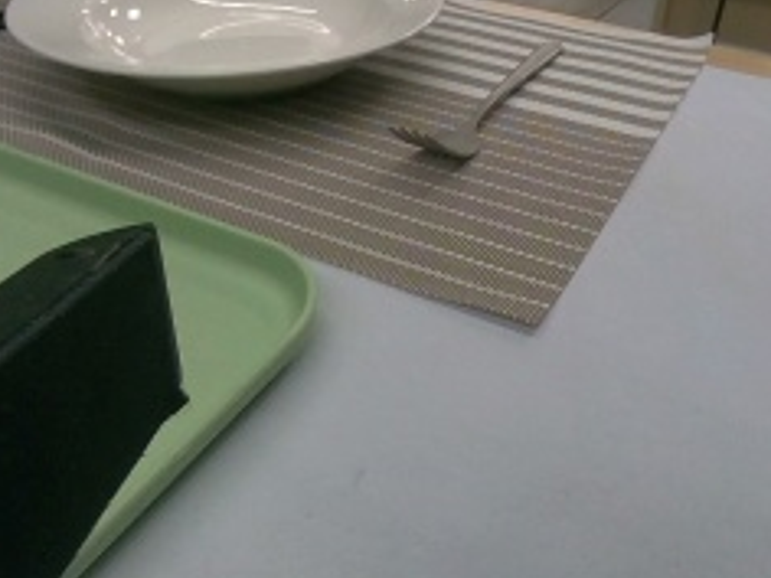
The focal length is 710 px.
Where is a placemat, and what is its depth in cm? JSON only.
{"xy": [472, 233], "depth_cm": 26.7}
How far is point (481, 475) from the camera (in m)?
0.182
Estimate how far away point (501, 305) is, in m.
0.234
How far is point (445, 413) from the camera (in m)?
0.197
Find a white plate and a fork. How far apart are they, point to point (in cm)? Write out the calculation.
White plate: at (217, 17), depth ≈ 41.4 cm
Fork: at (452, 138), depth ≈ 32.3 cm
Difference in the image plane ≈ 16.5 cm
Depth difference = 41.4 − 32.3 = 9.1 cm
Total distance = √(difference in the image plane² + depth difference²) = √(16.5² + 9.1²) = 18.8 cm
